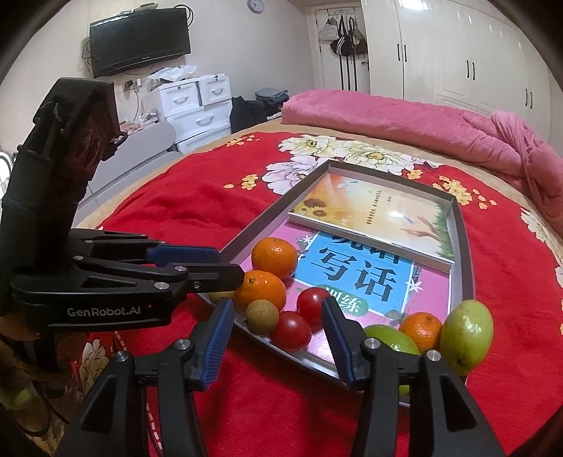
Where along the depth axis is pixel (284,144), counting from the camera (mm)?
460
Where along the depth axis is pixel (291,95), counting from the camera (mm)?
2328
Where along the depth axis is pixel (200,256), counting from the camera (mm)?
163
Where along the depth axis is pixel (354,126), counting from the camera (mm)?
580
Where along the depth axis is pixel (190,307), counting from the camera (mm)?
181
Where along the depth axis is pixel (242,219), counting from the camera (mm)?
273
